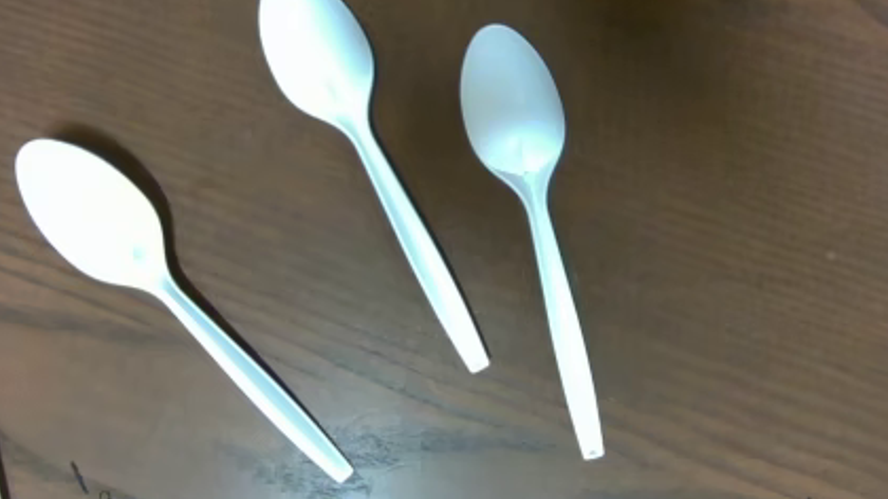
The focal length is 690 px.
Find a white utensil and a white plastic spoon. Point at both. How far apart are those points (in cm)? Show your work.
White utensil: pixel (320, 62), depth ≈ 25.6 cm
White plastic spoon: pixel (89, 210), depth ≈ 25.6 cm
Offset in the image plane ≈ 10.3 cm
Depth offset = 25.6 - 25.6 = 0.0 cm
Distance = sqrt(offset in the image plane^2 + depth offset^2) = sqrt(10.3^2 + 0.0^2) = 10.3 cm
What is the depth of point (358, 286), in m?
0.26
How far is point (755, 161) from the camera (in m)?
0.26
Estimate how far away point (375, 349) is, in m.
0.26
